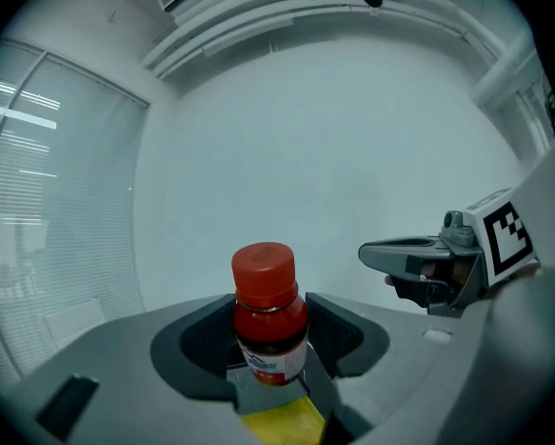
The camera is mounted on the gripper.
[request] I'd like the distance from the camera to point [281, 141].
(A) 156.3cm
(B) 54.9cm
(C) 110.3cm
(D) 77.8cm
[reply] D
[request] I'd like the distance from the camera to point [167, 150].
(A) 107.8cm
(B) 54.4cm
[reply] A
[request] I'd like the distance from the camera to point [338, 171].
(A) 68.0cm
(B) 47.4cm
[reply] A
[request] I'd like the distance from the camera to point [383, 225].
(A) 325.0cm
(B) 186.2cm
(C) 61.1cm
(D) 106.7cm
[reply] C
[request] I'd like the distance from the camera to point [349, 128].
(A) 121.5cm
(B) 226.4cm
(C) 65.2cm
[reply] C
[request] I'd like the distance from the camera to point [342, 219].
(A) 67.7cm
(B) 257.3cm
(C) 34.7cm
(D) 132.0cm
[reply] A
